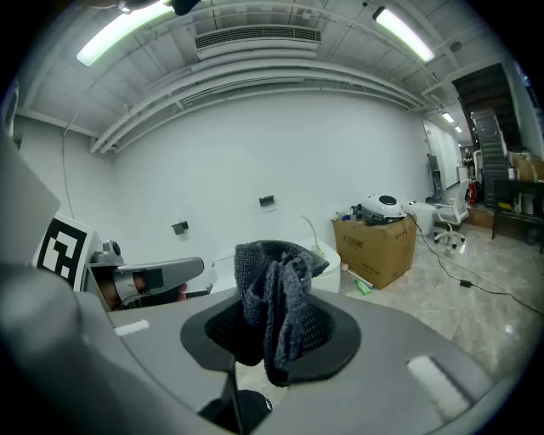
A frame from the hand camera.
[INFO] camera depth of point 357,251 (feet): 4.2
[INFO] depth of point 254,110 (feet): 4.5
[INFO] nearer the camera, point 263,232 or point 384,272: point 384,272
[INFO] point 279,125 depth (feet): 4.7
[INFO] point 347,149 depth (from camera) (feet): 5.1
[INFO] point 298,144 camera distance (feet): 4.9
[INFO] point 254,110–point 347,149 distance (feet): 4.6
